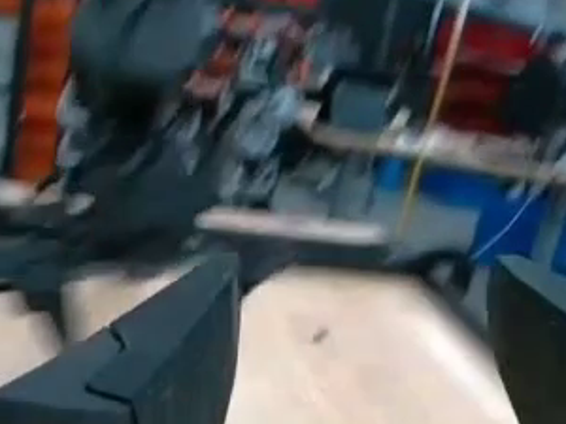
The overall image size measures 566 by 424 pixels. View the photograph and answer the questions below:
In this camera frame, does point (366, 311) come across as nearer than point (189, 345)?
No

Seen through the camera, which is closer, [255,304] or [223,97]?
[255,304]

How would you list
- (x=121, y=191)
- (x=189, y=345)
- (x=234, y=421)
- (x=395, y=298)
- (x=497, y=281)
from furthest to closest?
(x=395, y=298) → (x=234, y=421) → (x=121, y=191) → (x=497, y=281) → (x=189, y=345)

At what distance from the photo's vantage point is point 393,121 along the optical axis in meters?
2.669

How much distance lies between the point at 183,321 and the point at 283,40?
7.387 ft

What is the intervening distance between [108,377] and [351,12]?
5053mm

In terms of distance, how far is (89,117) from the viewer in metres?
0.346

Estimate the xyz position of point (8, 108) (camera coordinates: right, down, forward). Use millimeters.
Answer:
(-1092, -416, 2440)

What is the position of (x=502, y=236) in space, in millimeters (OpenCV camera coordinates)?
(1221, 133, 3368)

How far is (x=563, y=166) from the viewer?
2.778m

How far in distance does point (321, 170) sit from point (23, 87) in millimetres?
1780

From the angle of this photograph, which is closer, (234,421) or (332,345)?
(234,421)

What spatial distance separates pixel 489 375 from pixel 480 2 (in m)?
4.919

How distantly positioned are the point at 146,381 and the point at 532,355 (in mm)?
56

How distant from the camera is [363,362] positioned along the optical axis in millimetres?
566

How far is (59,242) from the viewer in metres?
0.330

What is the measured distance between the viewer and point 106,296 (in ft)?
1.922

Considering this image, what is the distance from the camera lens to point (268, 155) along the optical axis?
233.7cm

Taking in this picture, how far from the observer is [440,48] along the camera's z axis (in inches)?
193.07

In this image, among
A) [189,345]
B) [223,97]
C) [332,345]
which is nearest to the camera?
[189,345]

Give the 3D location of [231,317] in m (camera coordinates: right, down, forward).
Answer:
(-0.008, 0.016, 0.096)

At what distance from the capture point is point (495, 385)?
1.903 ft

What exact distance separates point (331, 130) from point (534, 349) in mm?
2243
